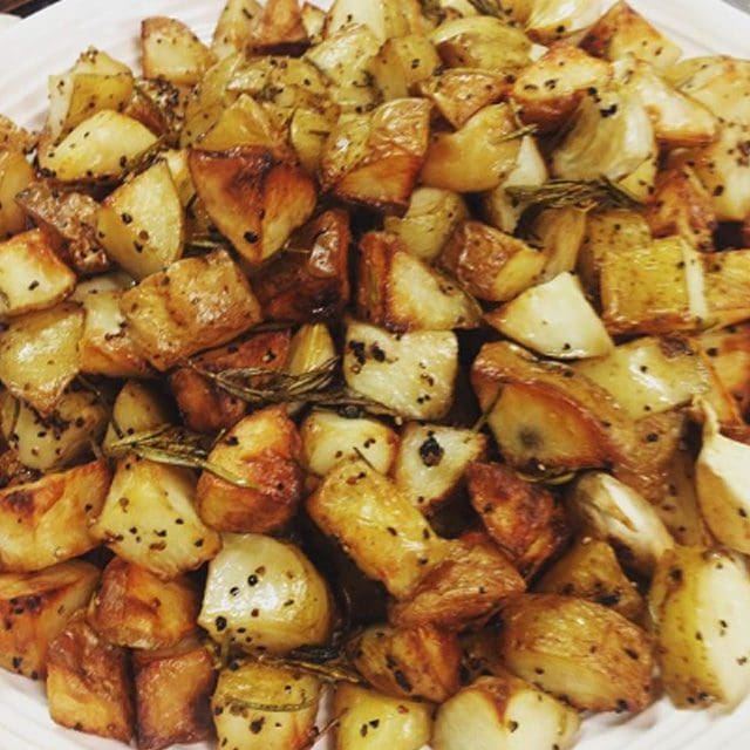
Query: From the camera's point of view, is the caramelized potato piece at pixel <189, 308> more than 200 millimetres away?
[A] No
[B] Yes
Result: B
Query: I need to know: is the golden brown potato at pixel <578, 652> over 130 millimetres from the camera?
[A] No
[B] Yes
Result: B
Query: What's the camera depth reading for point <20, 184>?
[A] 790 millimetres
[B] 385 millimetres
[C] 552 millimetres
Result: B
